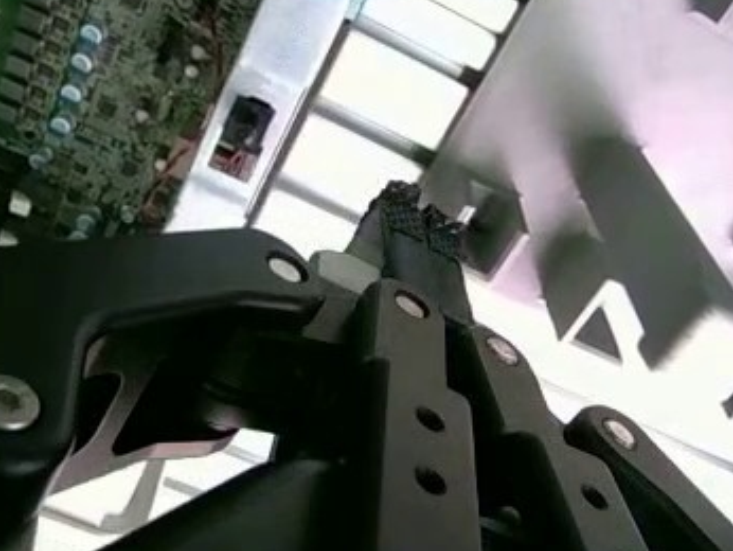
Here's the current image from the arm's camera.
Q1. In this picture, how far from the camera is the point at <83, 433>? Use a full sentence.
A1. From the lens, the point at <83, 433> is about 9.4 centimeters away.

Q2. Which is closer to where the photo was taken from, the point at <454, 488> or the point at <136, 121>? Use a full sentence.
A2. Looking at the point at <454, 488> and the point at <136, 121>, what sits nearer the lens is the point at <454, 488>.

Q3. Work out how far the point at <382, 327> is from the camera's viewpoint. Use a full sentence.
A3. Looking through the camera, the point at <382, 327> is about 10.9 centimeters away.

Q4. What distance separates the point at <594, 13> from the camera? Use a full sentence.
A4. The point at <594, 13> lies at roughly 33.8 centimeters from the camera.

